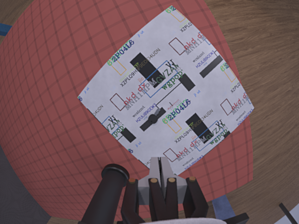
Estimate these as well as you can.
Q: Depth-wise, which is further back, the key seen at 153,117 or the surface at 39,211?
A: surface at 39,211
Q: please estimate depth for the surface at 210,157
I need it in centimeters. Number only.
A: 35.5
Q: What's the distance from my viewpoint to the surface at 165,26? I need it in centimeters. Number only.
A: 28.2
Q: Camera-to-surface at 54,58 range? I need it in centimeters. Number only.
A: 31.5
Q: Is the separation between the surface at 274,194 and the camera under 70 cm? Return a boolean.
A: False
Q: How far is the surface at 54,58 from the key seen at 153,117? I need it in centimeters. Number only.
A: 35.2
